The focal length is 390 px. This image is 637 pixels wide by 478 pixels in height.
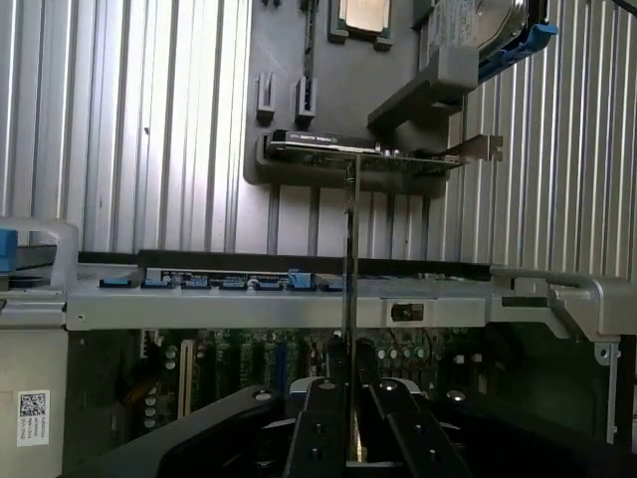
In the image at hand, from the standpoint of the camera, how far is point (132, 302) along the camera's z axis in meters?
0.19

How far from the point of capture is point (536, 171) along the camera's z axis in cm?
44.7

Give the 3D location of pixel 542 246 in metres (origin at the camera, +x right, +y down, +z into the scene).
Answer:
(0.259, 0.003, 0.447)

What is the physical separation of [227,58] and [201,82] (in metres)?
0.03

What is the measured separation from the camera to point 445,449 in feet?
0.25

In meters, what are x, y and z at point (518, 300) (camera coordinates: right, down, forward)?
(0.133, 0.038, 0.259)

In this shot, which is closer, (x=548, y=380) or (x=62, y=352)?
(x=62, y=352)

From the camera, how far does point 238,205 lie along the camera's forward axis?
0.37m

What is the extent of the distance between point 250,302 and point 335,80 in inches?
10.26

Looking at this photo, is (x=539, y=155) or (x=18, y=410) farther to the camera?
(x=539, y=155)

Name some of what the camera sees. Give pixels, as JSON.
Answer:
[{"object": "ram", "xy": [350, 250]}]

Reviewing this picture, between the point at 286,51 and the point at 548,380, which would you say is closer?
the point at 548,380

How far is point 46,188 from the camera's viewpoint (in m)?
0.33

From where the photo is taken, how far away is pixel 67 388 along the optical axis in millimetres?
186

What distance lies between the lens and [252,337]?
35.2 centimetres

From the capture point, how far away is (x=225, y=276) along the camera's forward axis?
0.35m

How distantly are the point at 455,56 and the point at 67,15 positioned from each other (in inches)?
12.62

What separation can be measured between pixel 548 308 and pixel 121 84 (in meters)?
0.39
